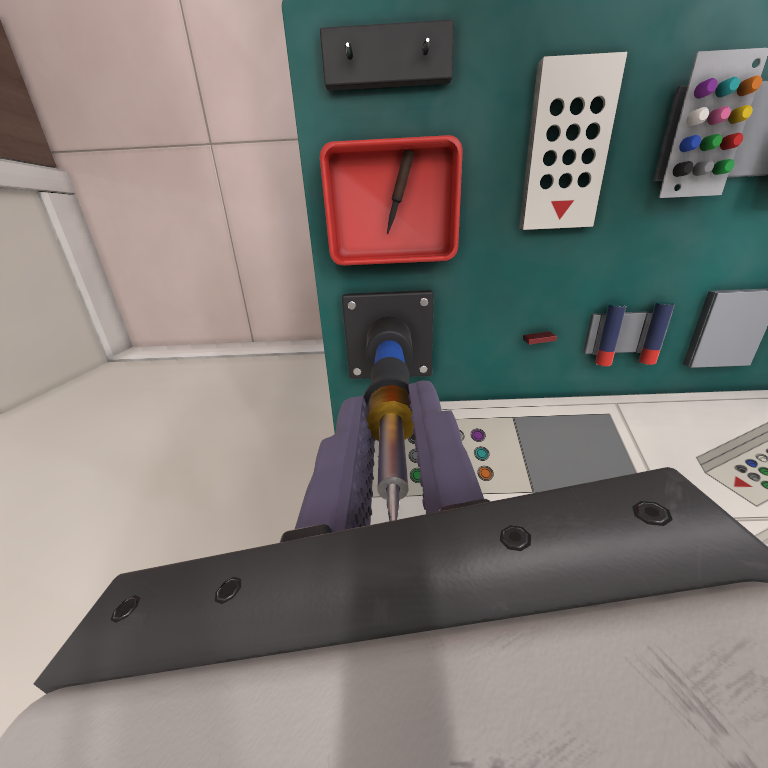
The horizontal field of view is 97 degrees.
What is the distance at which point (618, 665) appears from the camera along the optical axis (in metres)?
0.037

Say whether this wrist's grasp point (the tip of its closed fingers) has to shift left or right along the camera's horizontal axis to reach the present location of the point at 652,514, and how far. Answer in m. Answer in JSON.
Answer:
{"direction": "right", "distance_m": 0.038}

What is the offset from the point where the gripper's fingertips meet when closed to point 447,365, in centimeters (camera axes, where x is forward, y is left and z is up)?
(11.1, -4.6, 2.5)

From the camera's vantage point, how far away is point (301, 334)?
108.2 cm

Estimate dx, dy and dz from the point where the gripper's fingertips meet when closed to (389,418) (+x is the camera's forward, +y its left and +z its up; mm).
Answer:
(-18, 1, -3)

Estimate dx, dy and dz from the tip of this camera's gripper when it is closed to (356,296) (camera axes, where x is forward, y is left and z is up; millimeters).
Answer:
(82, 22, 71)

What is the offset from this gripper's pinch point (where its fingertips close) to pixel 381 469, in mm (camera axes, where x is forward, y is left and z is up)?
(-44, 4, -16)

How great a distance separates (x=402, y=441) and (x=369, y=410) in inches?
0.91

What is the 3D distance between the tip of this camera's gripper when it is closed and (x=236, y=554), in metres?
0.094

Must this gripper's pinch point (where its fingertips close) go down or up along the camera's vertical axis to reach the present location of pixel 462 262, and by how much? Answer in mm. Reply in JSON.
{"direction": "up", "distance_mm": 94}

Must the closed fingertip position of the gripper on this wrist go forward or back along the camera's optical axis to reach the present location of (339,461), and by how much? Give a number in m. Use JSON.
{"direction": "back", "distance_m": 0.045}

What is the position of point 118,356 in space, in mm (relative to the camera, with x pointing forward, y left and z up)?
(1022, 801, 83)

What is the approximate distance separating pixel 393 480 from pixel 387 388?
2.02 inches

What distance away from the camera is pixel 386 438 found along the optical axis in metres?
0.122

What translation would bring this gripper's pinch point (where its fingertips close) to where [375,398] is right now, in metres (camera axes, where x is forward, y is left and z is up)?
(-0.009, 0.007, 0.005)

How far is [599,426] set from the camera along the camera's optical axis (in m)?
0.253

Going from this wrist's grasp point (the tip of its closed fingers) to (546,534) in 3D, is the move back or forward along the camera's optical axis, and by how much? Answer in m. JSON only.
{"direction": "back", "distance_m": 0.099}

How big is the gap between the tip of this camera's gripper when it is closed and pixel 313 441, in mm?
464

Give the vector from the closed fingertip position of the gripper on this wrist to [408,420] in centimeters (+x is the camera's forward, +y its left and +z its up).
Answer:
(-1.3, -0.7, -0.4)
